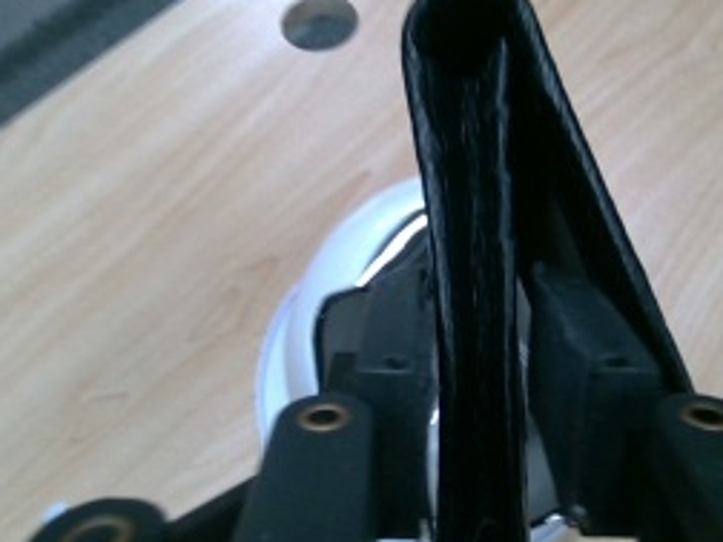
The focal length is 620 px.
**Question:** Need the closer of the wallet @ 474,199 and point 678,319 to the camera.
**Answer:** the wallet @ 474,199

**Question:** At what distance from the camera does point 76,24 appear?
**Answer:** approx. 1276 millimeters

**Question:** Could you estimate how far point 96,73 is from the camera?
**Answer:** approx. 402 millimeters

